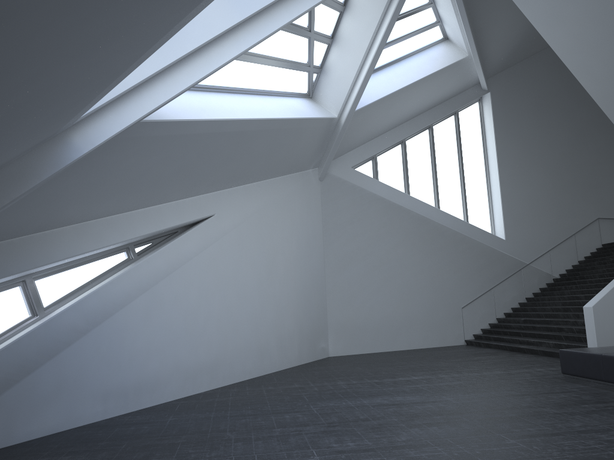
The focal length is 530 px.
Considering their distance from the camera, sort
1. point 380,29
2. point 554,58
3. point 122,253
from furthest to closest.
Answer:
point 554,58, point 380,29, point 122,253

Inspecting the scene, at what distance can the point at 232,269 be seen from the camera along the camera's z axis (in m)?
11.8

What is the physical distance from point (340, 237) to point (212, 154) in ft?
24.3

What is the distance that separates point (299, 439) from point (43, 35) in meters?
5.35

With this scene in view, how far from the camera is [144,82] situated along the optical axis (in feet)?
24.4

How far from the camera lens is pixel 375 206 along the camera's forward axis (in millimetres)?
17915

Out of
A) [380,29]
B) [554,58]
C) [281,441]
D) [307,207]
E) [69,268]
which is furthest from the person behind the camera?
[554,58]

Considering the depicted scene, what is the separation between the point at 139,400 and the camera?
8.79m

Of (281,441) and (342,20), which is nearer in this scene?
(281,441)

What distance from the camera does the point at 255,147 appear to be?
1210 cm

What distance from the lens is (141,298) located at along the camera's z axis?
29.8ft

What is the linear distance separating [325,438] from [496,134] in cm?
1720

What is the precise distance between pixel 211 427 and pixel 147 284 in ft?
10.3

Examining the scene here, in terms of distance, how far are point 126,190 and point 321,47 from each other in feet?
24.6

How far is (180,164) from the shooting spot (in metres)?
9.88

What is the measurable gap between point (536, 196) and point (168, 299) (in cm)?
1637

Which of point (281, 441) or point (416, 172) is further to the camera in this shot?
point (416, 172)

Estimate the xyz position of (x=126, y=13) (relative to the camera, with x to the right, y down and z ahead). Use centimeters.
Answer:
(-91, -110, 269)

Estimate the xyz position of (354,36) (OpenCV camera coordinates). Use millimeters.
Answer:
(1241, -5034, 13842)

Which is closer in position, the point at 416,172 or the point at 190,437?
the point at 190,437

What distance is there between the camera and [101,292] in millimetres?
8410

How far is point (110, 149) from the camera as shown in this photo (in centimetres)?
791

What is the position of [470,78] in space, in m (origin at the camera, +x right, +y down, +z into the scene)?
(6.09, -5.65, 19.76)
